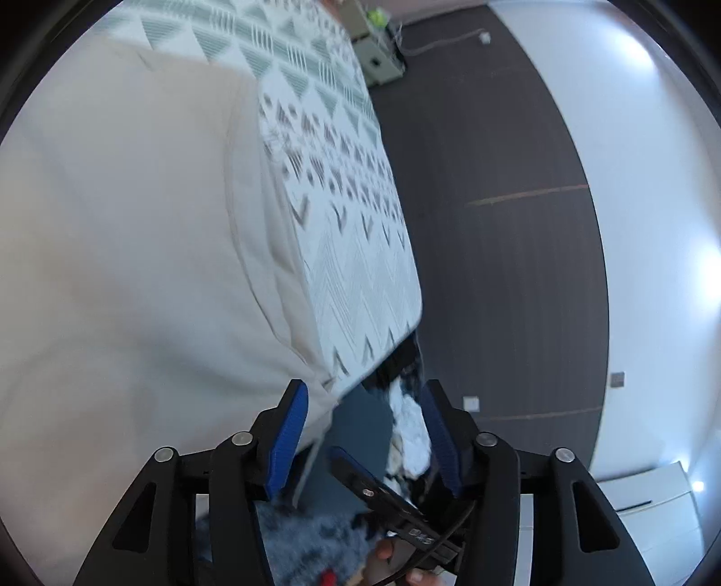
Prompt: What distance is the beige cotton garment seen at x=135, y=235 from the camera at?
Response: 12.0cm.

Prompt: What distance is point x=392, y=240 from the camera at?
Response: 44.5cm.

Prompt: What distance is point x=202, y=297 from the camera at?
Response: 15.8cm.

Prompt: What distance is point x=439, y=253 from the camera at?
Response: 142.8cm.

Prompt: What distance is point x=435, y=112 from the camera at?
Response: 119.3cm.

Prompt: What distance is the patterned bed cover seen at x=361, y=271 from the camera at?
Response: 34.3cm.

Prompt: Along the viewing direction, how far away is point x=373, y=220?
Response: 38.9cm.

